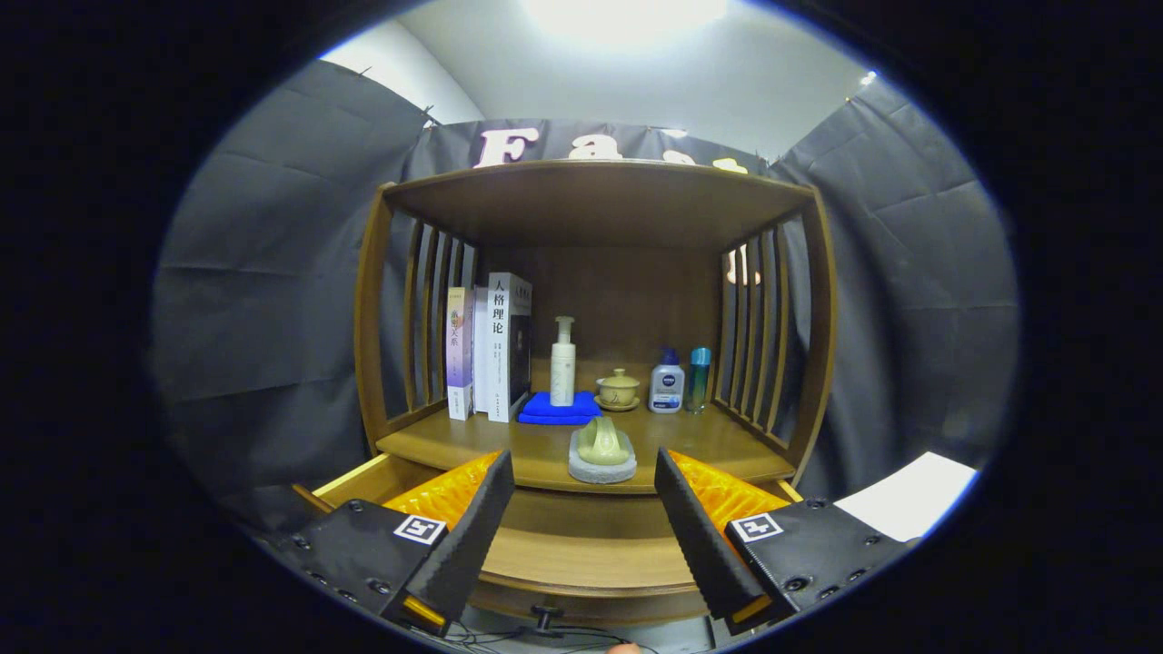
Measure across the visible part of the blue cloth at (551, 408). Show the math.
Actual span ≈ 12.6 cm
Edge pixels: (523, 408), (600, 408)
Apparent span = 600 − 523 = 77 px
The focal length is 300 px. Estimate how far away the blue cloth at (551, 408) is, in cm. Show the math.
Depth = focal length × actual span ÷ apparent span = 300 × 12.6 ÷ 77 = 49.1 cm
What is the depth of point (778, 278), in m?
0.359
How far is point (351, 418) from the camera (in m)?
0.689
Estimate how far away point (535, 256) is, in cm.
61.5
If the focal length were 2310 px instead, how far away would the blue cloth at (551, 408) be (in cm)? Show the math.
Depth = focal length × actual span ÷ apparent span = 2310 × 12.6 ÷ 77 = 378.0 cm
